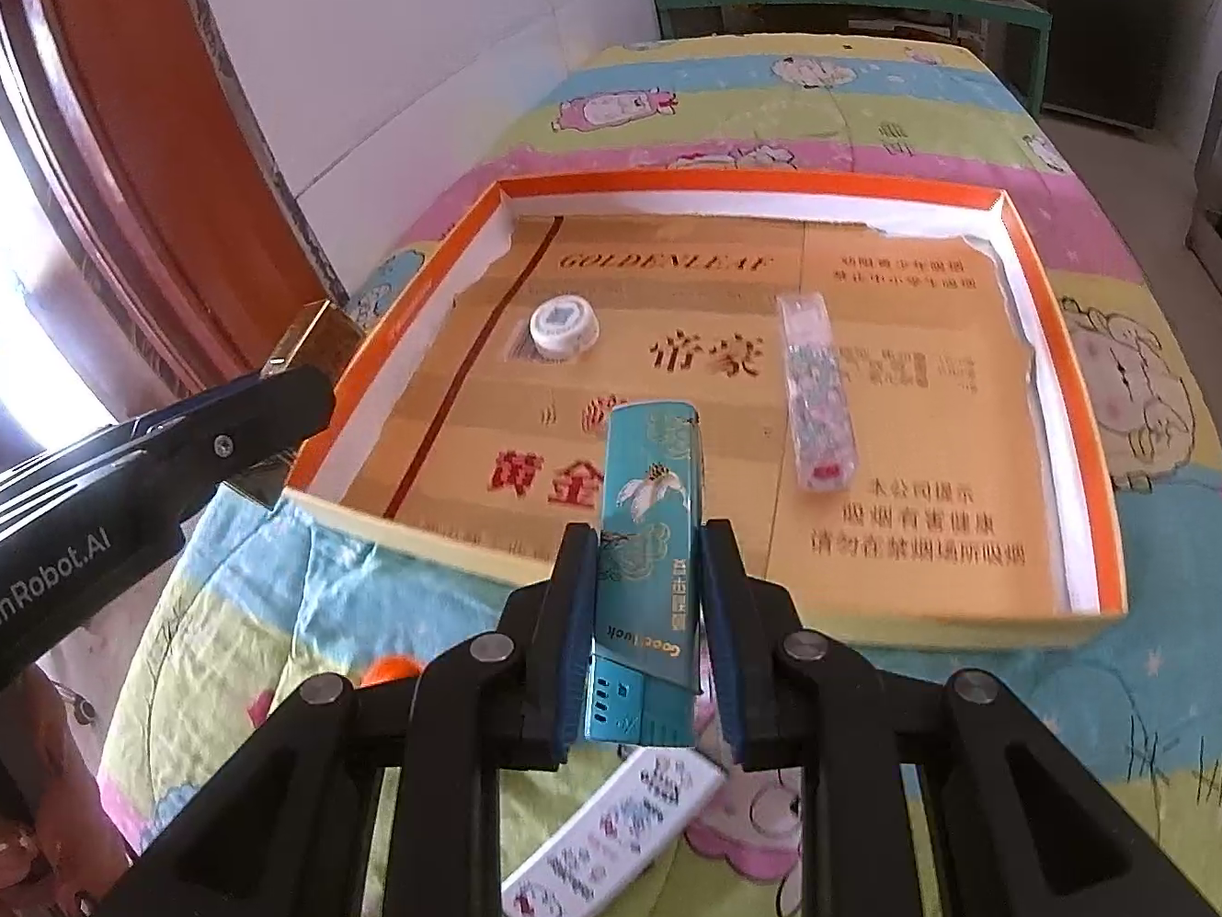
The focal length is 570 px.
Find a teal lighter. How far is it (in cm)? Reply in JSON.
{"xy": [647, 559], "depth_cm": 11.4}
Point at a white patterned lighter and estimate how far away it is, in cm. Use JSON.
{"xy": [611, 835], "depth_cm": 11.8}
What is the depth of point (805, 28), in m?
1.48
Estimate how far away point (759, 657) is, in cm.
7.6
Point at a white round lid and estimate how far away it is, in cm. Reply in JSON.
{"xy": [563, 325], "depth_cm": 24.6}
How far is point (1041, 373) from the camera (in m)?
0.20
